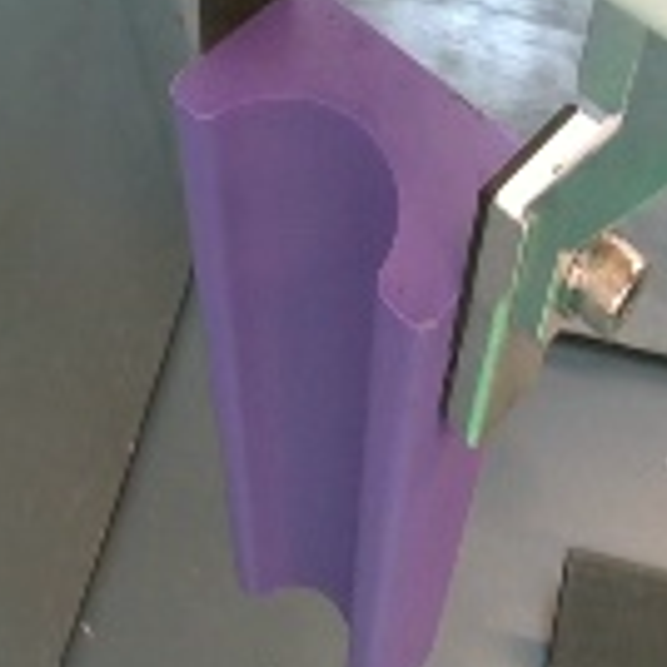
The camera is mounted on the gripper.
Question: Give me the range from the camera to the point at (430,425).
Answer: Roughly 14.8 centimeters.

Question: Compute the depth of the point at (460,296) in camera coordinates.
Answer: The depth is 12.9 centimeters.

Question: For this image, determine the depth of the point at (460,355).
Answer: It's about 13.2 centimeters away.

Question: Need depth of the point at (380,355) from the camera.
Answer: Around 13.6 centimeters.

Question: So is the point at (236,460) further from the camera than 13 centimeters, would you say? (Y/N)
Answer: Y

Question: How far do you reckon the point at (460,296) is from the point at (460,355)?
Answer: Best guess: 0.8 centimeters.

